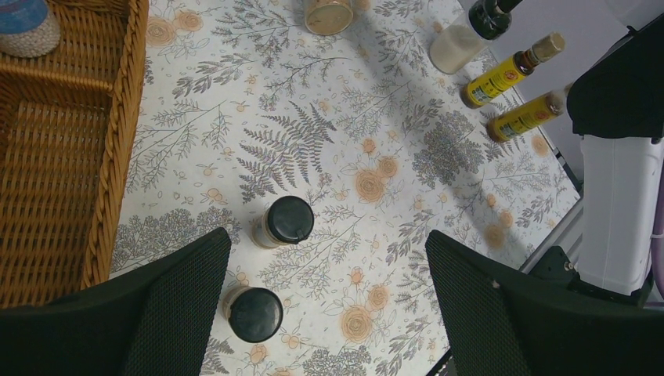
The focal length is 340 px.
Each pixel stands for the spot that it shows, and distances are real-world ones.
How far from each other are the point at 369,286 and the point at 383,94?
271 millimetres

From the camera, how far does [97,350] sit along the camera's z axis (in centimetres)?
6.4

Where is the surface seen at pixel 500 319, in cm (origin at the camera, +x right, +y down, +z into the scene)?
(4.2, 3.2, 8.5)

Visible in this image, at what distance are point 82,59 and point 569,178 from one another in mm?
776

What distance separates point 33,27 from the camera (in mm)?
295

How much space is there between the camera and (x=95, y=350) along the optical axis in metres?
0.064

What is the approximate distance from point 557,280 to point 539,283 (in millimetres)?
534

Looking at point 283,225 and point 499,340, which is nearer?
point 499,340

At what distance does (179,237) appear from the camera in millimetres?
345

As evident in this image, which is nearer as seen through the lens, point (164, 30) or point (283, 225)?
point (283, 225)

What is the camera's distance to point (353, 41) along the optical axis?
19.37 inches

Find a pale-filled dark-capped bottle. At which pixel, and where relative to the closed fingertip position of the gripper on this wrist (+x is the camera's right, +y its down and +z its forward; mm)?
(458, 47), offset (188, -234, 349)

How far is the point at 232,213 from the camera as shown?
0.371 meters

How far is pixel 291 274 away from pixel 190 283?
0.282 m

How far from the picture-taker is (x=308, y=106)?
439mm

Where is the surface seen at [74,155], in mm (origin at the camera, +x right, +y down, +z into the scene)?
(-249, -35, 320)

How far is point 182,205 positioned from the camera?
35.4 centimetres

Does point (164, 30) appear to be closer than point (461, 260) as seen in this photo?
No
